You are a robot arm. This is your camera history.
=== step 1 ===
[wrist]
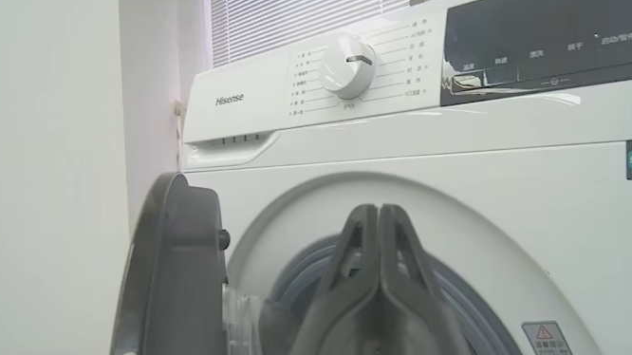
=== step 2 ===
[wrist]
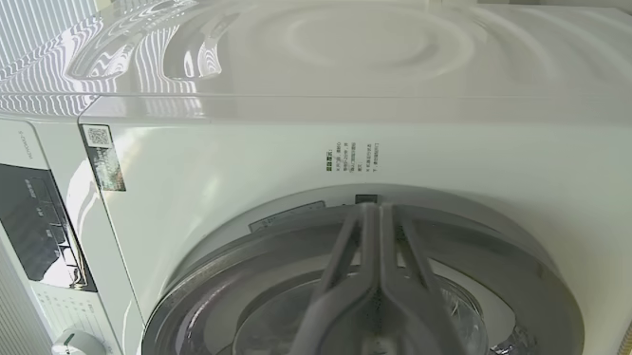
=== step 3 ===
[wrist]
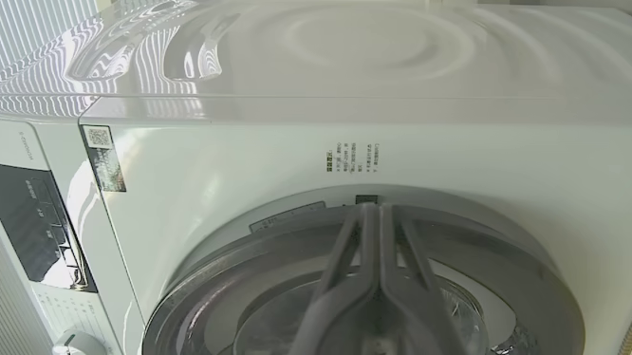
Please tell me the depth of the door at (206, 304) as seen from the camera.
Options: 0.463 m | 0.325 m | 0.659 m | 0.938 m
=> 0.463 m
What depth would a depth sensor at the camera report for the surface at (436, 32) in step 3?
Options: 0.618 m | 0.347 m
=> 0.618 m
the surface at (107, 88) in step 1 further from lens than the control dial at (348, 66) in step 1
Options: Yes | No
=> Yes
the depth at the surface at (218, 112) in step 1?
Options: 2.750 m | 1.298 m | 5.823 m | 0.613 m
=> 0.613 m
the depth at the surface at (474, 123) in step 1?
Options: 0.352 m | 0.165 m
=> 0.352 m
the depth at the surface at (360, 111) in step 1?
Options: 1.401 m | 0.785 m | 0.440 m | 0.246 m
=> 0.440 m
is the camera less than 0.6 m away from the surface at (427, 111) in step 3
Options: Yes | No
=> Yes
